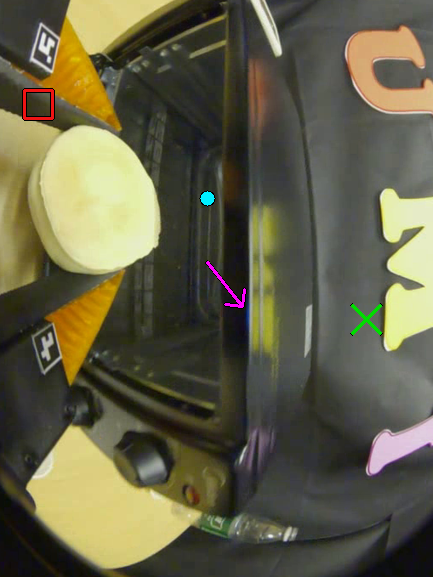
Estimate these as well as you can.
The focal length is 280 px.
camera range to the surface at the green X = 509 mm
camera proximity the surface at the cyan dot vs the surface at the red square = the surface at the red square
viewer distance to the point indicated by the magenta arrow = 110 mm
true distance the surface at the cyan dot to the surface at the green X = 457 mm
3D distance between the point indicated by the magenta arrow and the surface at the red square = 118 mm
